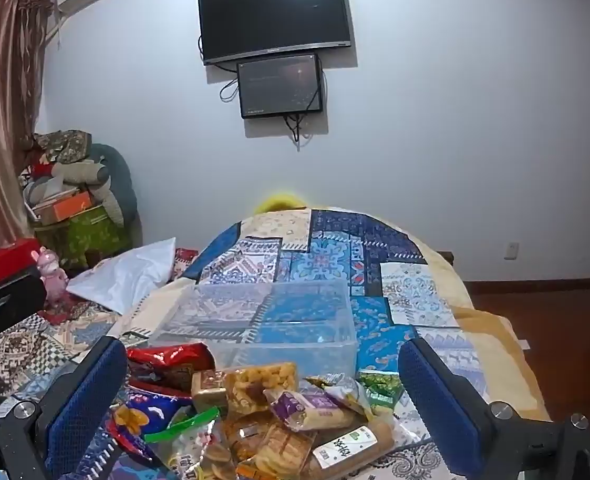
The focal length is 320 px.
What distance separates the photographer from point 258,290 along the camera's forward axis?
65.3 cm

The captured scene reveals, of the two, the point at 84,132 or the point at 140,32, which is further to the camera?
the point at 84,132

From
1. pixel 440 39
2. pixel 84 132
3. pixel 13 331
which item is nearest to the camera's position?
pixel 13 331

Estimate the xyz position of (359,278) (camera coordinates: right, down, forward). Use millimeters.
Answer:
(138, 82, 681)

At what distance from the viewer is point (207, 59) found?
1.391 meters

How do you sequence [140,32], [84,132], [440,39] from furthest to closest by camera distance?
1. [84,132]
2. [140,32]
3. [440,39]

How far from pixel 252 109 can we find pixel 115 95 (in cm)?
91.9

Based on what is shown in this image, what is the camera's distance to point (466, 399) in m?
0.072

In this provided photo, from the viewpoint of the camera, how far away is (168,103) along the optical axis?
1581 millimetres

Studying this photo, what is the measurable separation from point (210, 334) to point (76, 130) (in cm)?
196.9

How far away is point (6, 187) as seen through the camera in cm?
131.5

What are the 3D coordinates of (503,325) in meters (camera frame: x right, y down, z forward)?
(0.360, 0.140, 0.460)

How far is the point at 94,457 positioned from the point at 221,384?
0.585 feet

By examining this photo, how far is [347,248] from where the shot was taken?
74.7cm

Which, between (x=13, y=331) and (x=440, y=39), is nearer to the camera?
(x=13, y=331)

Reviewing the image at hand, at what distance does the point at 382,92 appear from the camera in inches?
54.75

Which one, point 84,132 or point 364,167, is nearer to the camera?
point 364,167

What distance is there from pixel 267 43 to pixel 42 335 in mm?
1471

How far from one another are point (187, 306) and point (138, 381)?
0.276 meters

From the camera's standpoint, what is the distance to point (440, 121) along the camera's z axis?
4.537 feet

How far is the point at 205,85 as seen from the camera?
152.0 cm

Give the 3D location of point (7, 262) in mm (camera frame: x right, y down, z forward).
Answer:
(-1071, 72, 862)

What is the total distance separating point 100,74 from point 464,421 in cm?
223.0
